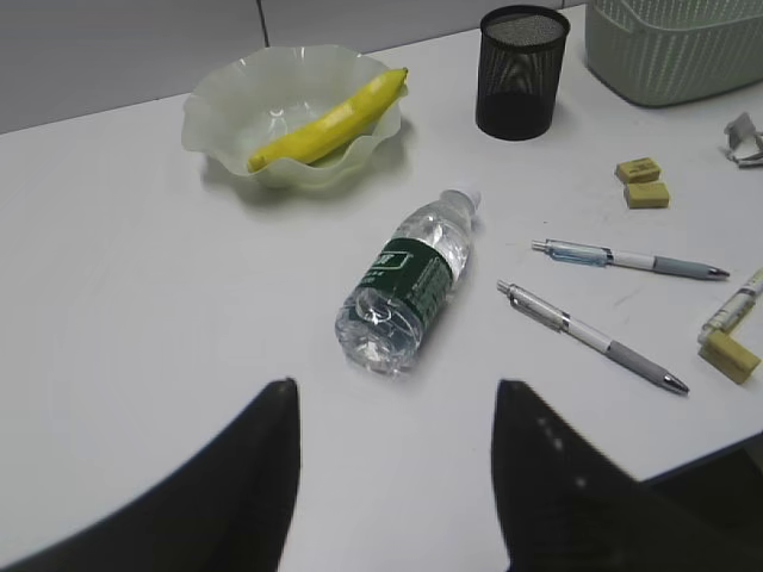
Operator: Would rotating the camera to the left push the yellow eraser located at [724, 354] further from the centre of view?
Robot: yes
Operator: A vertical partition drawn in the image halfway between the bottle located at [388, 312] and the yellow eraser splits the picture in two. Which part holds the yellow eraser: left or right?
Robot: right
